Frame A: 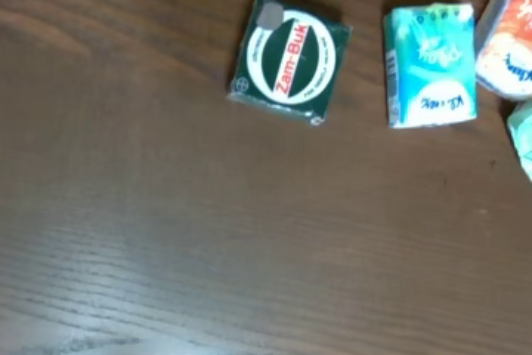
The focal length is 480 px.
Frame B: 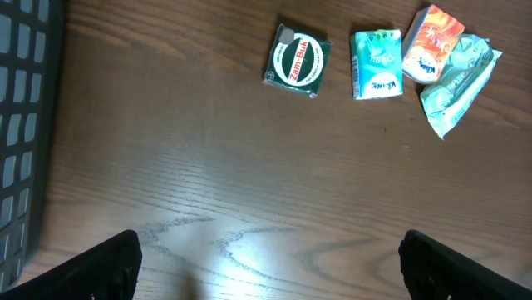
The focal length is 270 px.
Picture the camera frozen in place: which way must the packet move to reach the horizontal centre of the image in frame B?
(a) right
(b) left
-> b
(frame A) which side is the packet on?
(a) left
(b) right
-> b
